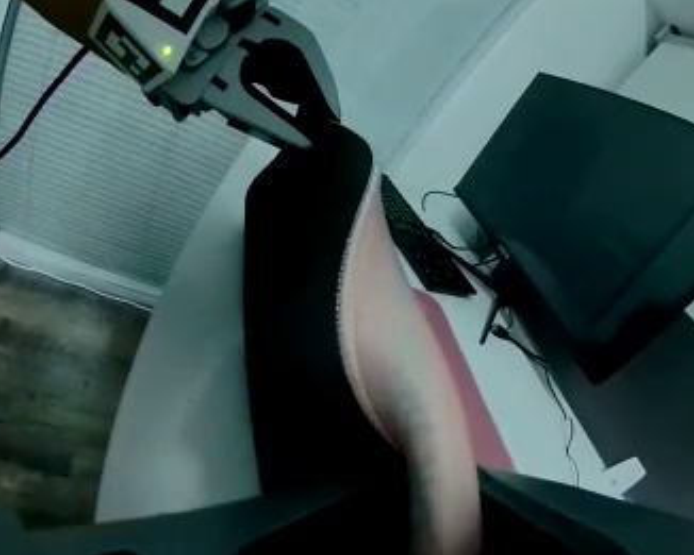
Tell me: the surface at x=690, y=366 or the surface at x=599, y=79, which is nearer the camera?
I'd say the surface at x=690, y=366.
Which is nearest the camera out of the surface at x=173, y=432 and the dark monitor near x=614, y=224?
The closer one is the surface at x=173, y=432.
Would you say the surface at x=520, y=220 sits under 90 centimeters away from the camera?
yep
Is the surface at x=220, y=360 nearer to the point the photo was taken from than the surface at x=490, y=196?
yep
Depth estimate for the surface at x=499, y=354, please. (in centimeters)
Approximately 46.7 centimeters.
